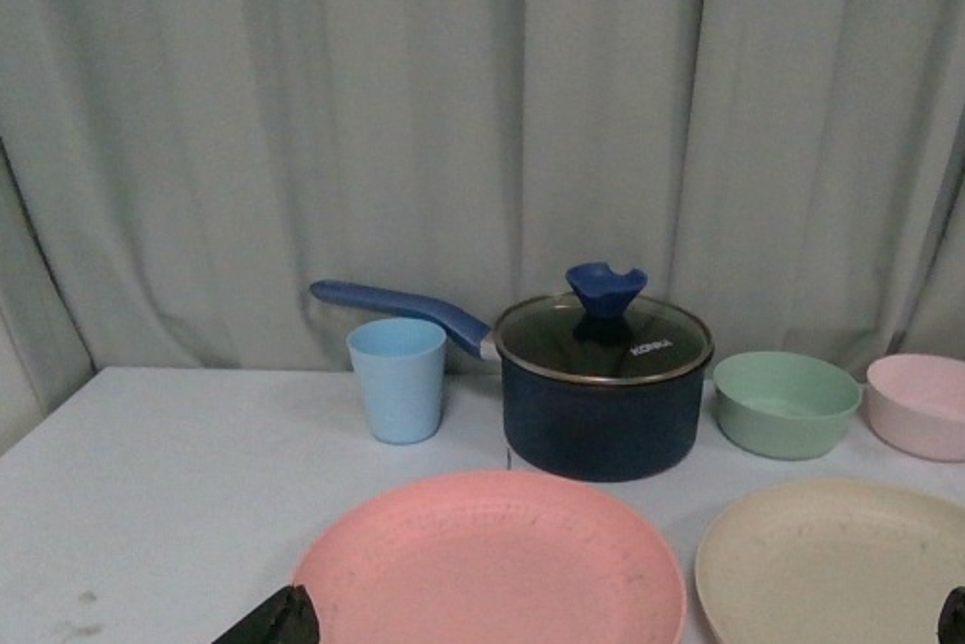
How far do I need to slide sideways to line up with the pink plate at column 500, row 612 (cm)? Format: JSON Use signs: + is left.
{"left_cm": 3}
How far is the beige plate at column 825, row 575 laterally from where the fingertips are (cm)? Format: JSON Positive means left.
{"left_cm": -17}
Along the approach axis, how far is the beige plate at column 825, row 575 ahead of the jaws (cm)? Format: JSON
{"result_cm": 30}
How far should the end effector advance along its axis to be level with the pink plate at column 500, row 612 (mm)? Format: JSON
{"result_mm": 264}
